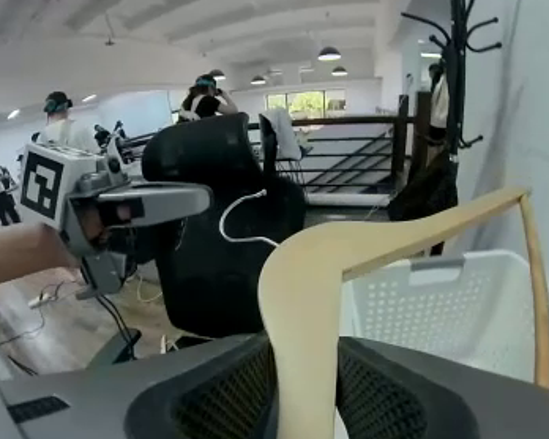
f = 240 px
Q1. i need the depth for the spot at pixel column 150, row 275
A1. Approx. 201.5 centimetres.

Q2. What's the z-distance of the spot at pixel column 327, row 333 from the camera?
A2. Approx. 10.0 centimetres.

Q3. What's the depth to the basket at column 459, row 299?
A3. Approx. 27.5 centimetres.

